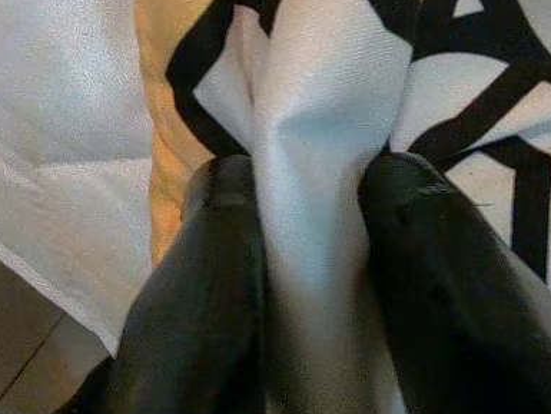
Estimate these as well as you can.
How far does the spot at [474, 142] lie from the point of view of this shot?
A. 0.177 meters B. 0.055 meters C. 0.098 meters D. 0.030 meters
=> C.
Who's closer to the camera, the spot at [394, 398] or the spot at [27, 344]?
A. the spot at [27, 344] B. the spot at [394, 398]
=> B.
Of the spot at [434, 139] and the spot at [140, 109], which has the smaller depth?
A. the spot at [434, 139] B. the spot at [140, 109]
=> A.
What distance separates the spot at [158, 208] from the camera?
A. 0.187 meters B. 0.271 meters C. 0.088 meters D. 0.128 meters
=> D.
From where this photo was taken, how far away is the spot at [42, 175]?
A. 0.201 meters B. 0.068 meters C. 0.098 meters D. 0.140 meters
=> D.
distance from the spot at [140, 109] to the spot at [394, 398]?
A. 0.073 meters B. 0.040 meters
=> A.
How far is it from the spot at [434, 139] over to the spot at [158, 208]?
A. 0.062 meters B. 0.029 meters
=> A.
